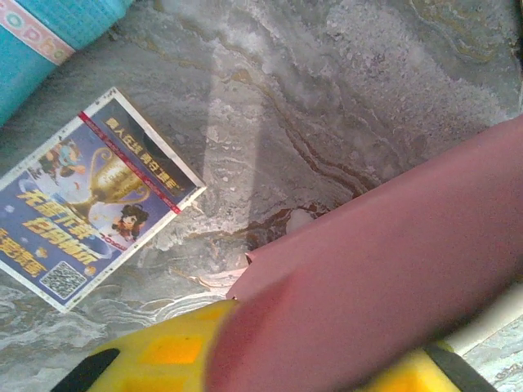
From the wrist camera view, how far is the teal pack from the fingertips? 12.2 cm
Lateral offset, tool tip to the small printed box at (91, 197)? left by 7.9 cm
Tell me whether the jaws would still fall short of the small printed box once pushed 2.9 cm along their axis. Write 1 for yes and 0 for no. 1
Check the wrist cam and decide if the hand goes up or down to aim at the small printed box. up
